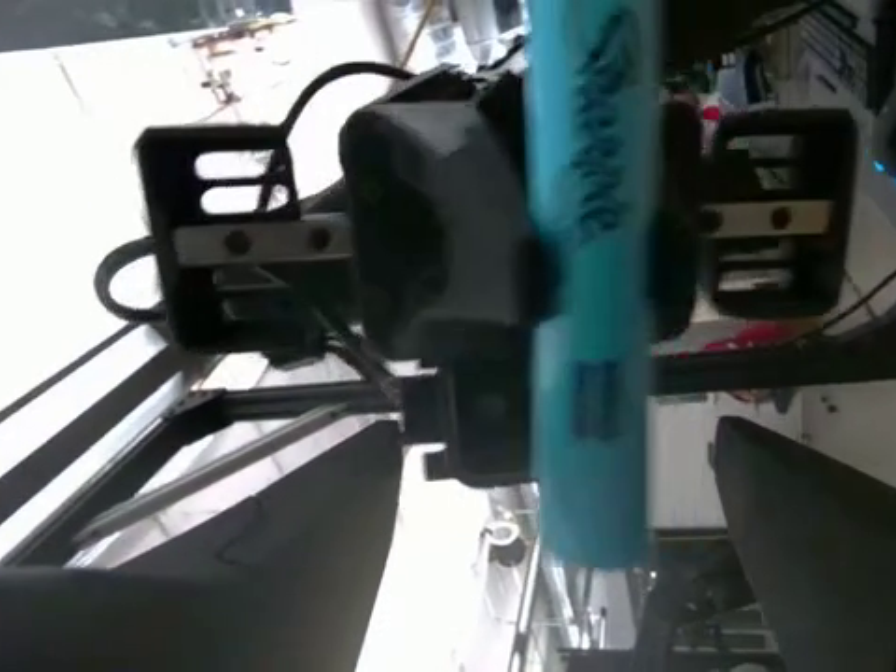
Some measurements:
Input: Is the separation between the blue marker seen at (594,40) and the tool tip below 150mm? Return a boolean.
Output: true
